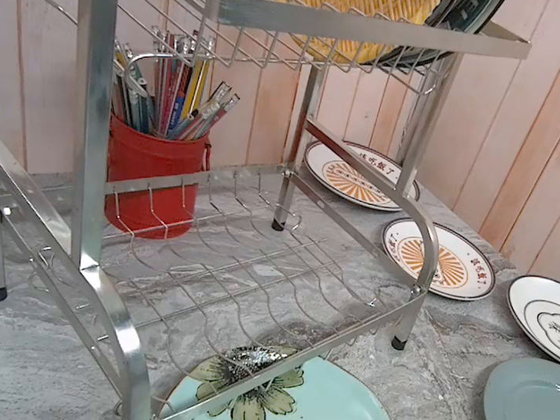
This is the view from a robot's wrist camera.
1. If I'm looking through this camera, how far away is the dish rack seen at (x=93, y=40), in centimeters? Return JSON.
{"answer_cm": 24.8}
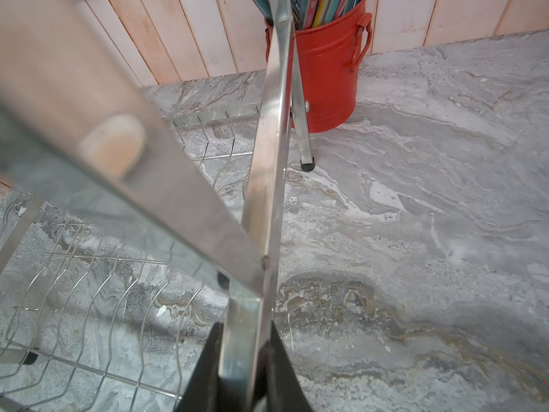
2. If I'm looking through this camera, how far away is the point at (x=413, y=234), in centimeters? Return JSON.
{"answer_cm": 22.3}
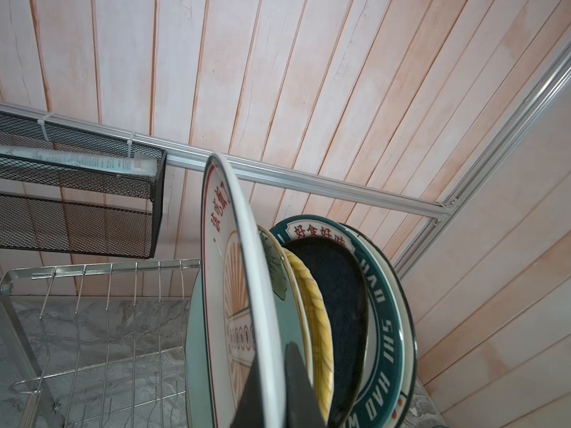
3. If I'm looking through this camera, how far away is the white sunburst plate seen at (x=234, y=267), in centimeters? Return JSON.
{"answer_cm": 16.5}
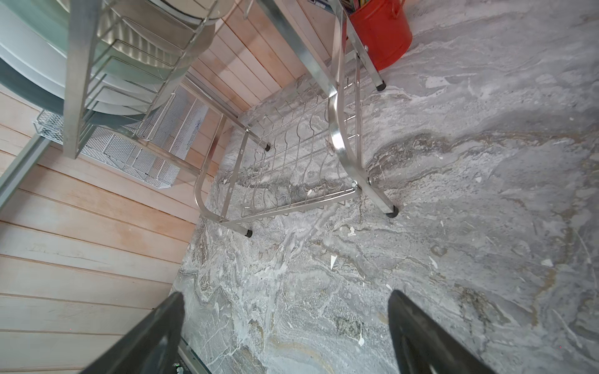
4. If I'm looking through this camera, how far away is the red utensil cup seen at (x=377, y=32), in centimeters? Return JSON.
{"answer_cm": 35.1}
